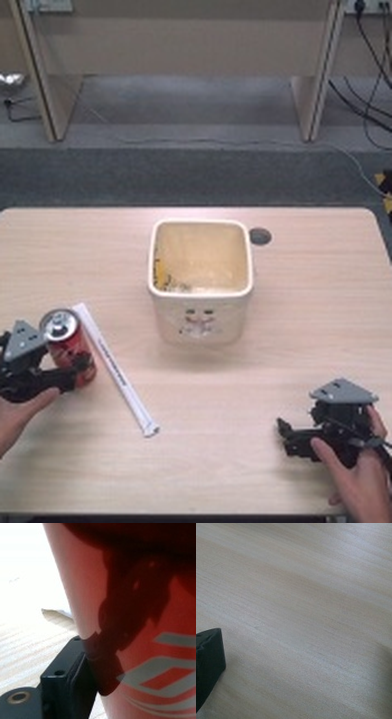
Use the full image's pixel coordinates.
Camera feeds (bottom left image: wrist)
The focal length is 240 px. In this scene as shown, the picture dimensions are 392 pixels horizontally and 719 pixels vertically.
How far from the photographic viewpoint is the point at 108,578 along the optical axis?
0.144 feet

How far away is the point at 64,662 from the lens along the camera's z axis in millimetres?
83

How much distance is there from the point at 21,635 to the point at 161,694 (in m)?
0.171

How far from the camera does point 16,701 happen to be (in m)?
0.071

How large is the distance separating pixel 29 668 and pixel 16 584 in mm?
99

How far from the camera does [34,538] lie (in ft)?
1.010

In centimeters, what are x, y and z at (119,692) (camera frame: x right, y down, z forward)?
(0.6, 2.1, 7.0)

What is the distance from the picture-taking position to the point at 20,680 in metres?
0.186

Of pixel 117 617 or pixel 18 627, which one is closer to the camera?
pixel 117 617

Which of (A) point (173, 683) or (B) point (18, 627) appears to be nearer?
(A) point (173, 683)

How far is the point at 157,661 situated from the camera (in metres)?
0.052

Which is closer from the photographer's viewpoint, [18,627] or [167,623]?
[167,623]

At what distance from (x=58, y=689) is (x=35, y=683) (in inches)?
4.55

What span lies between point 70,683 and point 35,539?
264mm

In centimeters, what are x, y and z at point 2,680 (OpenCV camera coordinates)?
(-6.6, 4.3, 18.8)

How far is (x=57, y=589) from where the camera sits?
0.800ft

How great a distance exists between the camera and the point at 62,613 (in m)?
0.220
